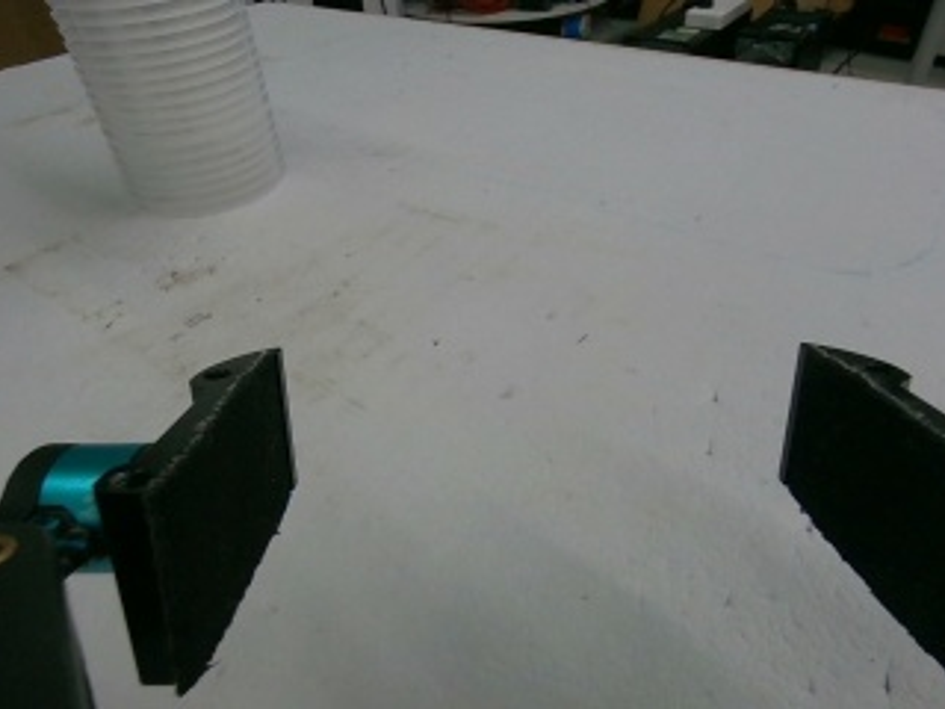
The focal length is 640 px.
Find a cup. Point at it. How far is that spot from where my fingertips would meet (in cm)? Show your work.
Where the fingertips would meet: pixel (518, 403), depth ≈ 11.2 cm
Cup: pixel (175, 101), depth ≈ 24.4 cm
Forward = object depth − fingertip depth = 24.4 − 11.2 = 13.2 cm
Right of the fingertips ≈ -12.1 cm
Down from the fingertips ≈ -10.6 cm
Distance = √(forward² + right² + down²) = √(13.2² + (-12.1)² + (-10.6)²) = 20.8 cm
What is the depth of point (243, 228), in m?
0.260
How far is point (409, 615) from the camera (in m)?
0.129
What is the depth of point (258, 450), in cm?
8.8
